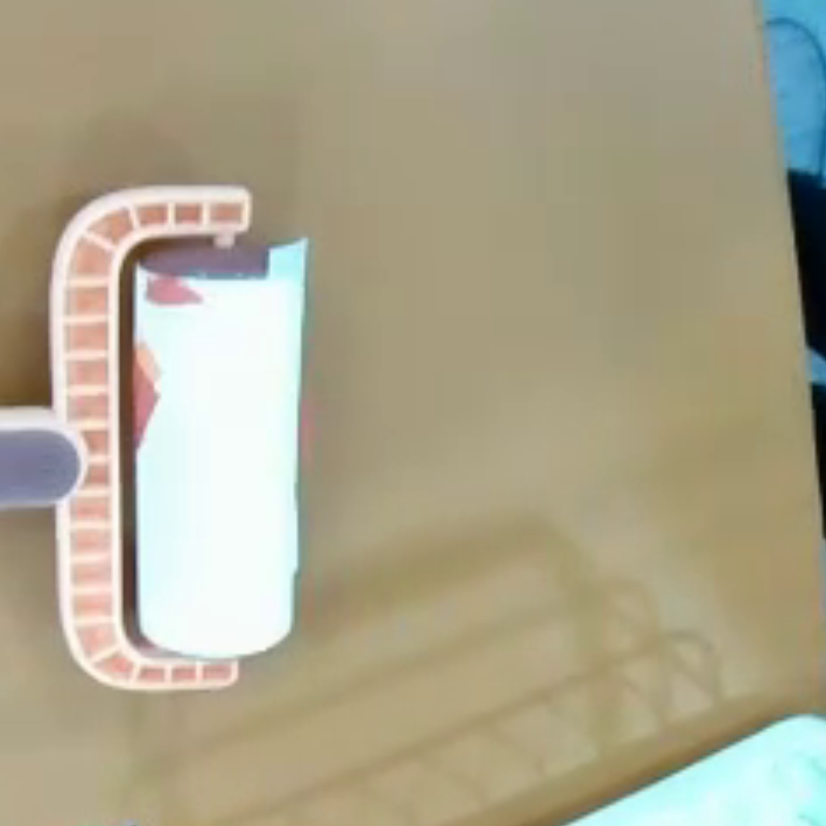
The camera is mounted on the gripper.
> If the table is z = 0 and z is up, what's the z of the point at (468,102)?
approx. 0 mm
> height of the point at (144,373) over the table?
approx. 36 mm
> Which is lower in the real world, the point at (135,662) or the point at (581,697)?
the point at (581,697)
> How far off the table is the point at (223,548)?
approx. 44 mm
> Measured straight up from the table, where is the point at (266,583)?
approx. 43 mm
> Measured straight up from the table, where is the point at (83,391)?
approx. 27 mm
